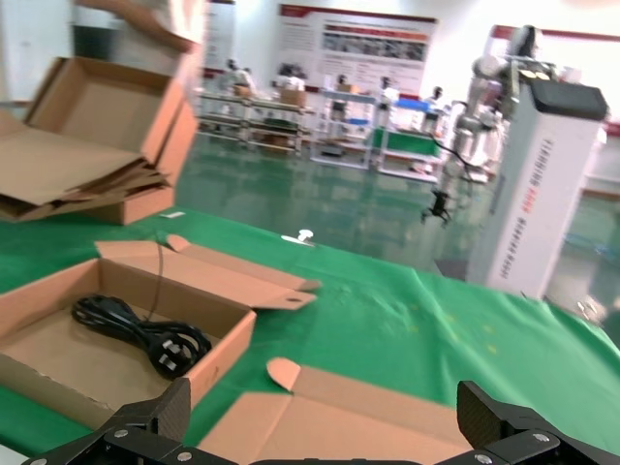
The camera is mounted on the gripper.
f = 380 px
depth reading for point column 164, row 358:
0.41 m
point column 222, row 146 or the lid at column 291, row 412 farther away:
point column 222, row 146
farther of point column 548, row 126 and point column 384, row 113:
point column 384, row 113
